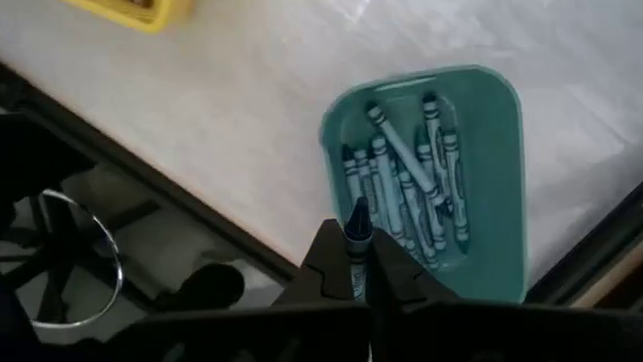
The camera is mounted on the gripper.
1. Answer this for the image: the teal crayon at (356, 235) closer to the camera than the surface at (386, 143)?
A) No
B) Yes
B
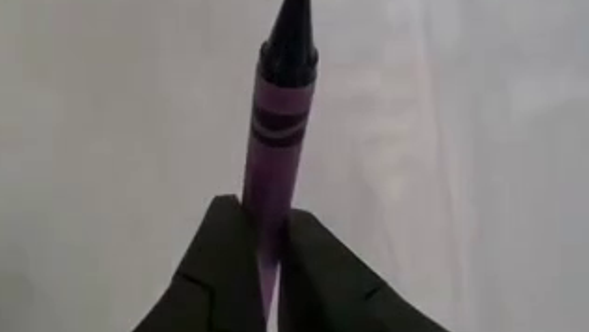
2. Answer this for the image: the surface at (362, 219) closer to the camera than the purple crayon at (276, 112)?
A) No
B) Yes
A
